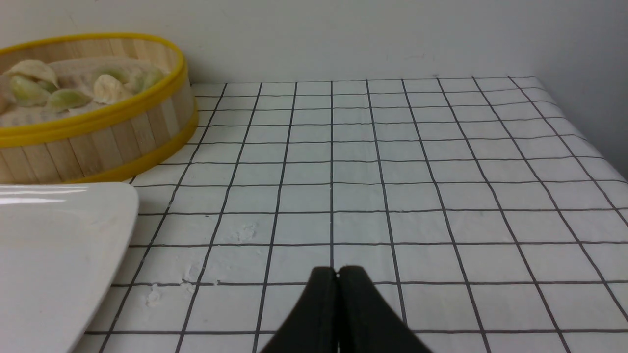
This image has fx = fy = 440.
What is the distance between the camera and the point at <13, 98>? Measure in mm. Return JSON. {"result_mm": 501}
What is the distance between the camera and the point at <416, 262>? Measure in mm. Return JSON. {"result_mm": 326}
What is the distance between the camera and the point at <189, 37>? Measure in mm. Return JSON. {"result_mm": 572}
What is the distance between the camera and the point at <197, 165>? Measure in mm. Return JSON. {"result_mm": 442}
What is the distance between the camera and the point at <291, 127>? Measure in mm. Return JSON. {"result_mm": 501}
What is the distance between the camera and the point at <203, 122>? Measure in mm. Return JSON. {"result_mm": 518}
